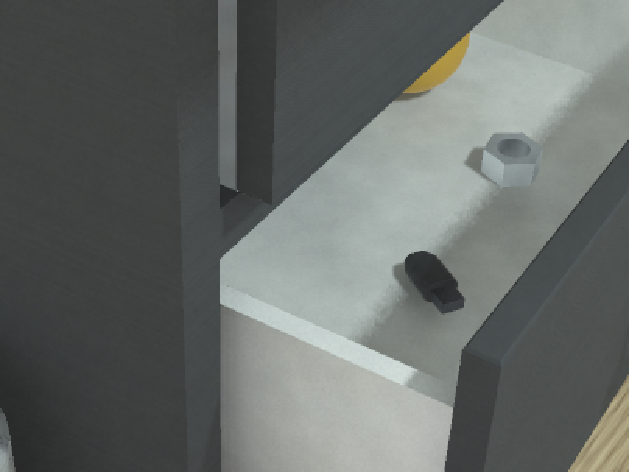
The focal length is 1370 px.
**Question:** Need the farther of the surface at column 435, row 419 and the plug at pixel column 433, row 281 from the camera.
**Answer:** The plug at pixel column 433, row 281

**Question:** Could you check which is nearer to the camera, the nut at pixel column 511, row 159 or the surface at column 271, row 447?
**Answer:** The surface at column 271, row 447

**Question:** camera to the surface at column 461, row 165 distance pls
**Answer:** 26.2 in

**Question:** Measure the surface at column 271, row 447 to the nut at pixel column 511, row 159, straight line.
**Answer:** 10.0 in

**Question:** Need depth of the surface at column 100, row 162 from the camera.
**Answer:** 14.5 in

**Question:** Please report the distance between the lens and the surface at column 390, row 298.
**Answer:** 23.0 in

